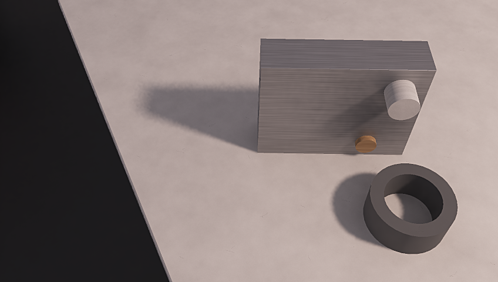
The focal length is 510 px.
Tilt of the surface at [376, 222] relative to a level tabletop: 90 deg
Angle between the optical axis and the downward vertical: 39 deg
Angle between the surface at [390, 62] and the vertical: 90 deg
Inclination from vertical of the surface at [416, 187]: 0 deg
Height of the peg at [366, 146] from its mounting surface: 8mm
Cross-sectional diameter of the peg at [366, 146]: 30mm
